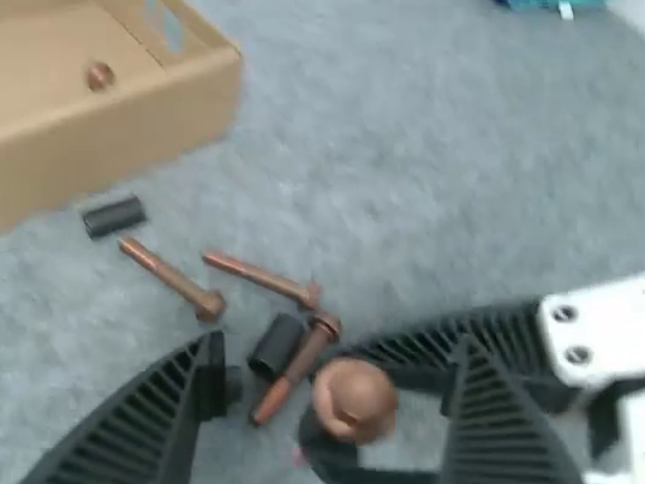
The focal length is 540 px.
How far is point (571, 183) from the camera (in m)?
0.439
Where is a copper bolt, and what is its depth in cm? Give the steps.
Location: (353, 401)
Edge pixels: (311, 397), (397, 406)
Size in the image = √((397 − 311)² + (406 − 397)²) = 86 px
True size ≈ 2.1 cm
Distance from the camera = focal length × true size / size in the image = 540 × 2.1 / 86 = 13.2 cm
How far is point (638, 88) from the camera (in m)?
0.541
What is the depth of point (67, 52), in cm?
41.4
